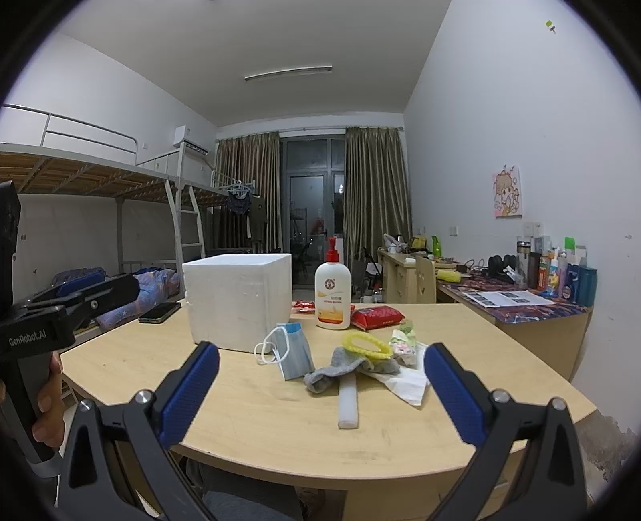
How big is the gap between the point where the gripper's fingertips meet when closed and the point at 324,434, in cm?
16.4

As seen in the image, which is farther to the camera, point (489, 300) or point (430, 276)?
point (430, 276)

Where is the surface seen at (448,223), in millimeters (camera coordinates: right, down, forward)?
(1254, -489, 2160)

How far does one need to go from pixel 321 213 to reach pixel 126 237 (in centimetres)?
295.9

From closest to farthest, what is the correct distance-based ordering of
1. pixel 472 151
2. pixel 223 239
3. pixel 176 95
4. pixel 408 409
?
pixel 408 409, pixel 472 151, pixel 176 95, pixel 223 239

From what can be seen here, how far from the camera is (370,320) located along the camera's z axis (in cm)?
51.5

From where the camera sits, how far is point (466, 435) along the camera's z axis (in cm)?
6.2

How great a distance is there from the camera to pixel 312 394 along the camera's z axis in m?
0.297

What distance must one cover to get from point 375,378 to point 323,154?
4.138 m

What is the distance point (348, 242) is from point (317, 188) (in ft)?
3.528

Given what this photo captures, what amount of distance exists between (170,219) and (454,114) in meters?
3.635

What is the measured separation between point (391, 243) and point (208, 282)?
9.271 ft

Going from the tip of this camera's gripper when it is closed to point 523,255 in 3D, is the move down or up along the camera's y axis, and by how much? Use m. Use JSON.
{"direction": "up", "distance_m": 0.115}

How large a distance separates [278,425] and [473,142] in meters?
2.076

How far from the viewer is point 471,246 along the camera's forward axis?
5.531 ft

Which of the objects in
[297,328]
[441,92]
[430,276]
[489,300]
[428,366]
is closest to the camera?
[428,366]

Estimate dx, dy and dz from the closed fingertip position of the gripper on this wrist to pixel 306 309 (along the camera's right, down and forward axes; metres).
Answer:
(-0.038, 0.056, 0.500)

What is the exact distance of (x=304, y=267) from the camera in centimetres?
415.8

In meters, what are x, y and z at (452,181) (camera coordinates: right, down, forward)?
(1.238, -0.862, 1.958)

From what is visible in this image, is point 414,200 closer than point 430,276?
No

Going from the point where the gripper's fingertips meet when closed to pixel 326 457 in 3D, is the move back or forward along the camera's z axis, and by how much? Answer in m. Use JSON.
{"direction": "forward", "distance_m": 0.058}

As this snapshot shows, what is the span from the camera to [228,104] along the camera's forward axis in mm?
3073

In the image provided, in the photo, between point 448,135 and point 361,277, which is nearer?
point 448,135

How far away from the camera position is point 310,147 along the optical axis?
12.654ft

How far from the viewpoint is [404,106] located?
3180mm

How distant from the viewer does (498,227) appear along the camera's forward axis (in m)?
1.264

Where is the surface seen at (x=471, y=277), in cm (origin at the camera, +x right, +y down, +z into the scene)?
(78.0, 2.5, 110.4)
